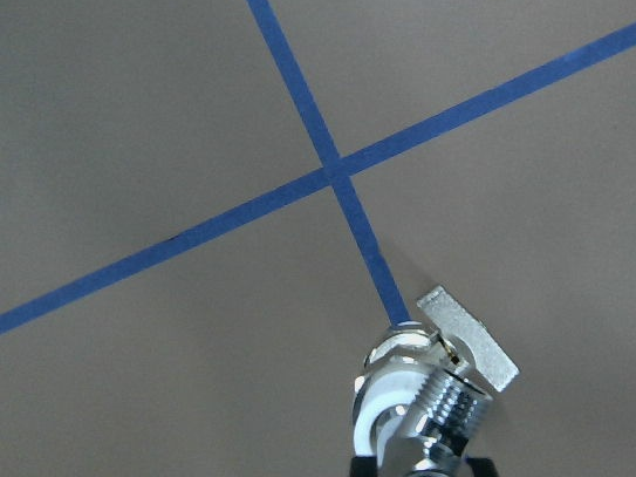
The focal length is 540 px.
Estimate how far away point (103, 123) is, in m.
0.292
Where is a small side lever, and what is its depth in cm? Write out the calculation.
Location: (469, 335)
Endpoints: (427, 294), (511, 380)
Size in the image = sqrt((511 - 427)^2 + (380 - 294)^2) = 120 px
Actual size ≈ 4.8 cm
Distance = focal length * actual size / size in the image = 540 * 4.8 / 120 = 21.6 cm
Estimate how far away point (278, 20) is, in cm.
27.9
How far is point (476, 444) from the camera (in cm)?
26.8
